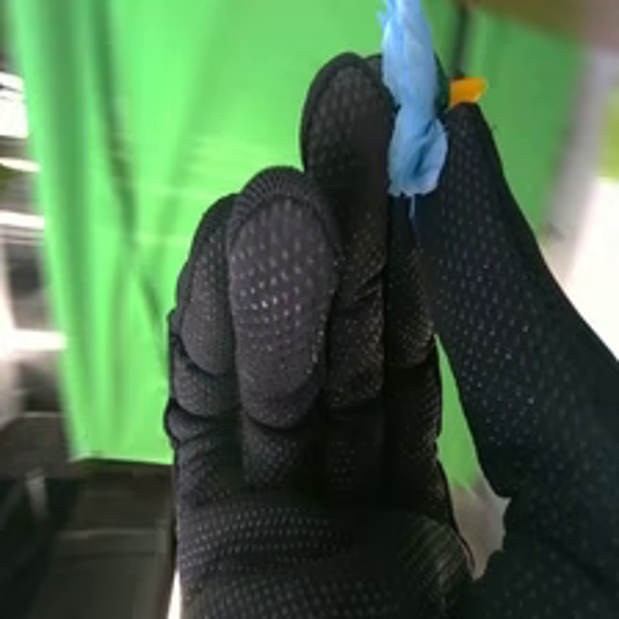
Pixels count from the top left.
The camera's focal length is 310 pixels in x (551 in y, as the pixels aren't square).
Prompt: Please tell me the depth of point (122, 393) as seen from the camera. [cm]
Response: 127.7 centimetres

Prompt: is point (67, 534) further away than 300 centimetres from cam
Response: no

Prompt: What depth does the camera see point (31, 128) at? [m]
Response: 1.008 metres

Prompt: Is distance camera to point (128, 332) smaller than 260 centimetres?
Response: yes

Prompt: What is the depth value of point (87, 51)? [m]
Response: 1.015 metres

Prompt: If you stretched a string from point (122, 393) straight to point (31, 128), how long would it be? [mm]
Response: 608 millimetres

